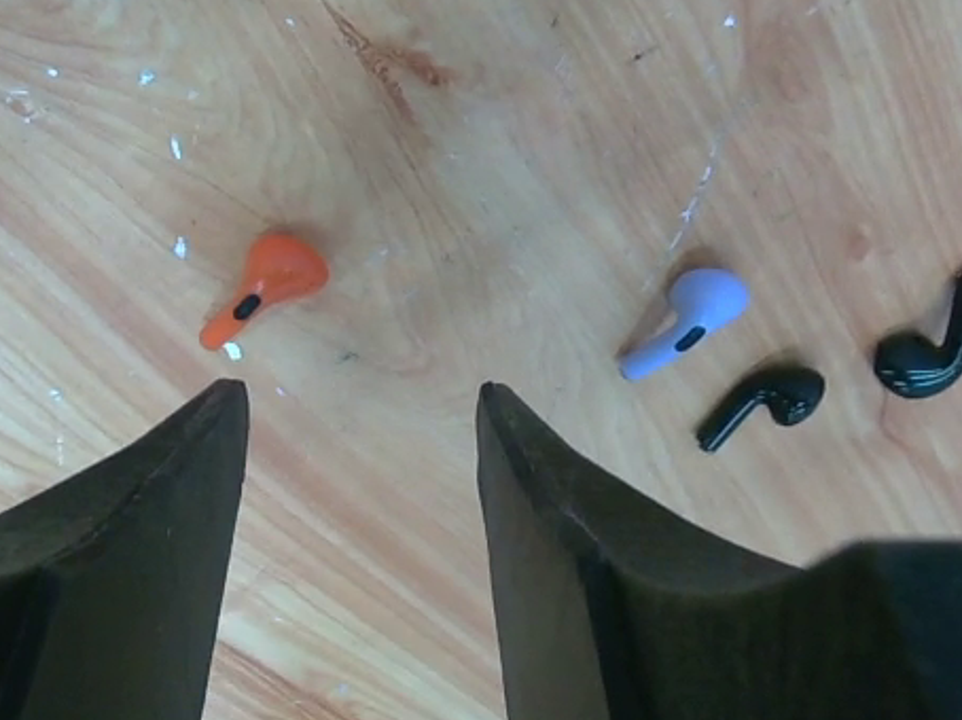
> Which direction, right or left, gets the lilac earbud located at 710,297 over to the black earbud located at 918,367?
right
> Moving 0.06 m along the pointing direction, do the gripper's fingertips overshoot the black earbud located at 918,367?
Yep
